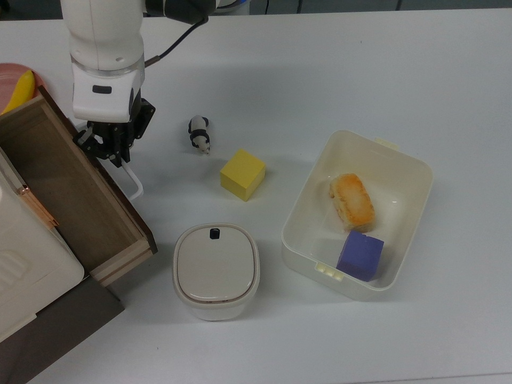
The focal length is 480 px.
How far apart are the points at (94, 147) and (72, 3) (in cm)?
23.4
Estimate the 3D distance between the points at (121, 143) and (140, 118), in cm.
5.2
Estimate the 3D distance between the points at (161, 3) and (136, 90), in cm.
10.8
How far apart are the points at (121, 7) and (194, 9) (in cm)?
10.4
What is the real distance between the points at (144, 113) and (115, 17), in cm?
23.2
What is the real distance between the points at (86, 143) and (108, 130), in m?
0.035
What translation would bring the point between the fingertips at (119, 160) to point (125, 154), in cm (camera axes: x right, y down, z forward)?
1.2, -0.8, -1.3
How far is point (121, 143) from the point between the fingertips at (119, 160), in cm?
3.8
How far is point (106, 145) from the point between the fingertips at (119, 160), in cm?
5.4
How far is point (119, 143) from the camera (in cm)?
70.3
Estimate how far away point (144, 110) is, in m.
0.717
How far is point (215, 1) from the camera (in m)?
0.579
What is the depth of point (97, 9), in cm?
48.5
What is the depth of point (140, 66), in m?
0.584
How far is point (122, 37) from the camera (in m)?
0.523
